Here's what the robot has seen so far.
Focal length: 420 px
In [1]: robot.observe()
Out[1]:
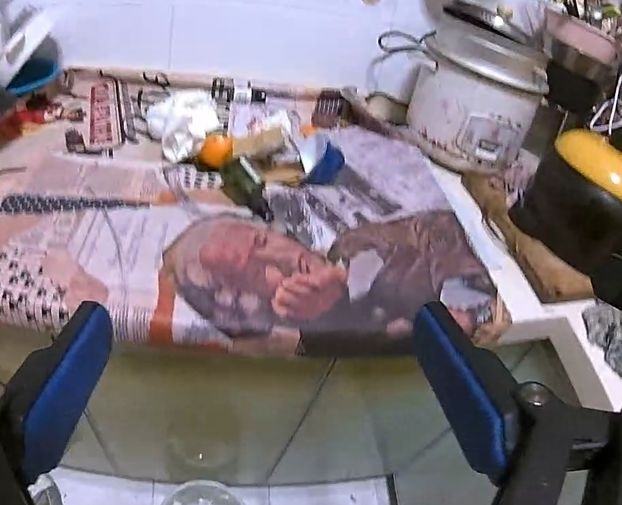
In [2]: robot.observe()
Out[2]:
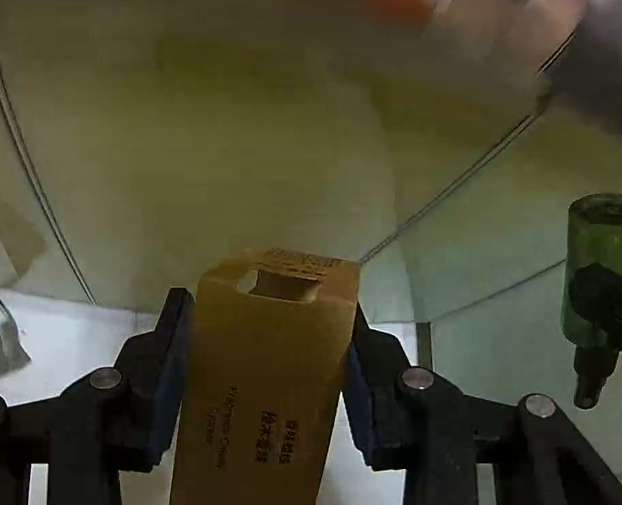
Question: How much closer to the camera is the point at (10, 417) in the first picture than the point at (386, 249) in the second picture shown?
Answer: 0.384 metres

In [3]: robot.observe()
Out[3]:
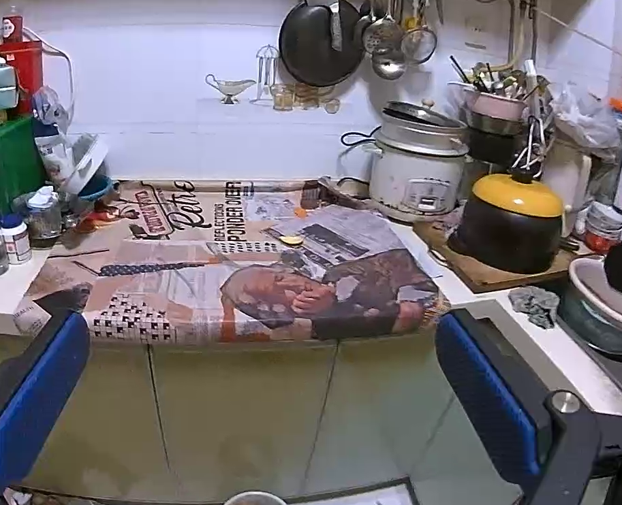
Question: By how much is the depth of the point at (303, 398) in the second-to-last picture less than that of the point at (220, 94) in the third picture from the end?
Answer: 0.662 metres

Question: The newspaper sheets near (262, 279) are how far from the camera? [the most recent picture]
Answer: About 0.763 metres

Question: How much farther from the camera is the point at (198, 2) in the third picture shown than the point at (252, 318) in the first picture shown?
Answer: 0.463 metres

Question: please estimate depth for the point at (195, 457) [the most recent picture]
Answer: About 0.847 metres

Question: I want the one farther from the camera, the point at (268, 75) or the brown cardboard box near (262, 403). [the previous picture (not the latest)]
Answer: The point at (268, 75)

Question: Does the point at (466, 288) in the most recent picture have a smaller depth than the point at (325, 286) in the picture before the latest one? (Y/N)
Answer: N

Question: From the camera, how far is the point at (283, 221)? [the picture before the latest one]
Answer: About 0.362 metres

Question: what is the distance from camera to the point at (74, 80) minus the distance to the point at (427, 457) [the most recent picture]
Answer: About -0.152 metres

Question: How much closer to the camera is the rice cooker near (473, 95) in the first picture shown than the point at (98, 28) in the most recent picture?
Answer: 0.210 metres

